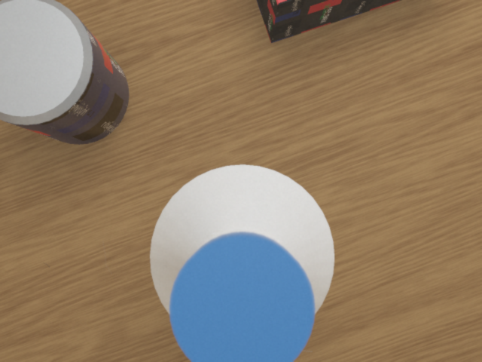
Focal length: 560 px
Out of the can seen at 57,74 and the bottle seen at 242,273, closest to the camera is the bottle.
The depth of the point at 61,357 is 41.2 cm.
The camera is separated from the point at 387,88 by 42.0 cm.
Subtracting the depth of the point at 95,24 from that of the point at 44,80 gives -11.3 cm.
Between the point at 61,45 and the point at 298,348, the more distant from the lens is the point at 61,45.
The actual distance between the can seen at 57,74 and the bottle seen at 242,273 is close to 23.3 cm.
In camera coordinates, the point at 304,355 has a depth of 41.2 cm.
